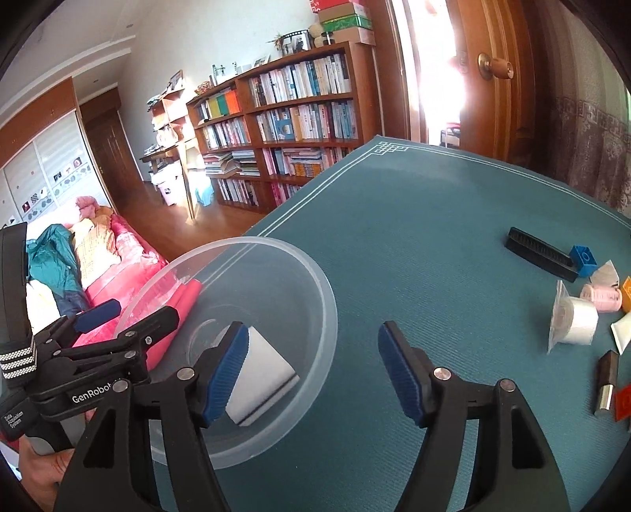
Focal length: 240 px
Q1. At what distance from the camera does the pink foam tube at <189, 296> appear? A rough figure will do. Don't use digits.
A1. Two hundred twenty-five millimetres

Q2. Do you think the white sponge block at <264, 374> or point <327, 234> is closer to the camera?
A2. The white sponge block at <264, 374>

Q3. Check whether the distance from the camera to point <430, 283> is below 270 millimetres. Yes or no?
A3. Yes

Q4. Estimate the distance between the camera and point <183, 80>. A rough figure will do. Don't use digits.
A4. One thousand six hundred fifty-four millimetres

Q5. Depth of point <240, 72> from the viewer? A rough figure will do. Don't use digits.
A5. One thousand three hundred one millimetres

Q6. Depth to point <363, 449>, please. A rough figure will do. Don't use digits.
A6. One hundred sixteen millimetres

Q7. depth of point <377, 298>
A rough figure will do. Don't use digits.
A7. Two hundred one millimetres

Q8. Distance of point <185, 134> from the lens? A rough figure will do. Don't use digits.
A8. One thousand nine hundred seventy-seven millimetres

